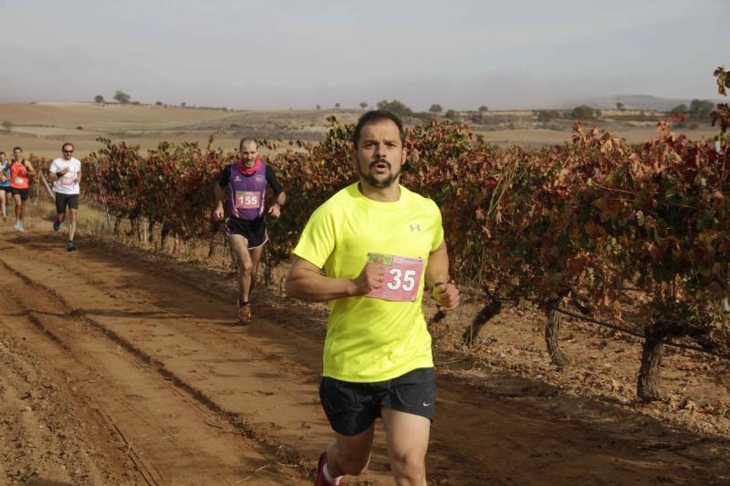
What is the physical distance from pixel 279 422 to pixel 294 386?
1.06 m

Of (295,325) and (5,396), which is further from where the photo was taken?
(295,325)

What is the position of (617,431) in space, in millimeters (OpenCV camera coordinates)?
(1918, 1436, 6277)

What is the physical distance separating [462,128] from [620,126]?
2538 inches

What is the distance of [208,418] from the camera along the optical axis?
659cm

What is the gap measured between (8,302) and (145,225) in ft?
36.2

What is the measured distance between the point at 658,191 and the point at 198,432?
3810mm

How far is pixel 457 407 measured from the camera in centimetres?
692

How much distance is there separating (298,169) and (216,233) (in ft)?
22.0

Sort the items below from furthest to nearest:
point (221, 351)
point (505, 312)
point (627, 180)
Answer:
point (505, 312) > point (221, 351) > point (627, 180)

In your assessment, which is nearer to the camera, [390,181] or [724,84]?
[390,181]

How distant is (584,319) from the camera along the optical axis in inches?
287

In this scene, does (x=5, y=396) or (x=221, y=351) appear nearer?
(x=5, y=396)

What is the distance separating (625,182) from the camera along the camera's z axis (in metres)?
6.14

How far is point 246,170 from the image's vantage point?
33.1 ft

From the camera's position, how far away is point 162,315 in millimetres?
10727

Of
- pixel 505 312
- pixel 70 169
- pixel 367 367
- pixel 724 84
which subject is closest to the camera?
pixel 367 367

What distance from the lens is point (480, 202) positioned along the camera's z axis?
836 centimetres

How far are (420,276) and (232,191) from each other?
6.46 m

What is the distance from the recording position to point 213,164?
52.0ft

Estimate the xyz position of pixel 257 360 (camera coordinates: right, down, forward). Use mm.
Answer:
(-1104, 1213, 8508)

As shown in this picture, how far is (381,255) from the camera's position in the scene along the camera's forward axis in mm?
3936

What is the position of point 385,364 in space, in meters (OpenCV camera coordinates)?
(0.10, 0.58, 3.93)
